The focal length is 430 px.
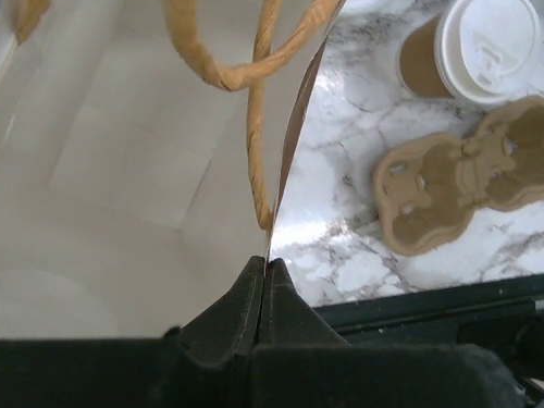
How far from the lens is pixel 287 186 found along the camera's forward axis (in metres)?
0.397

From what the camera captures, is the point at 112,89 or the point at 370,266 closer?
the point at 112,89

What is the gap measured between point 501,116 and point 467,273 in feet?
0.570

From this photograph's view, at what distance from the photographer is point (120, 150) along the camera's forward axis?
33.3 centimetres

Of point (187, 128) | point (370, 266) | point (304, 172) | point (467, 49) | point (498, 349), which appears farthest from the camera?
point (498, 349)

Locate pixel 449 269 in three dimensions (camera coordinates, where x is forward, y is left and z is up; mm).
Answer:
(457, -195, -71)

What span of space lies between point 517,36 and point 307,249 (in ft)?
0.814

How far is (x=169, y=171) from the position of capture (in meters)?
0.357

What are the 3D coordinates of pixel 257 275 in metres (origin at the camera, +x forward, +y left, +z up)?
(0.123, 0.004, -0.021)

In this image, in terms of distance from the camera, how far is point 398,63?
405mm

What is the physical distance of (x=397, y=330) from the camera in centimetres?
45.4

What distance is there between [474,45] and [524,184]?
0.182 metres

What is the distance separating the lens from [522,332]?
0.479 meters

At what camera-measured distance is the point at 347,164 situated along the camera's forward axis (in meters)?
0.408

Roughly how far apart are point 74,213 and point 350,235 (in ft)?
0.812

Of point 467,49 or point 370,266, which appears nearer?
point 467,49

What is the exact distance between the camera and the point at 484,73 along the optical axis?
12.38 inches

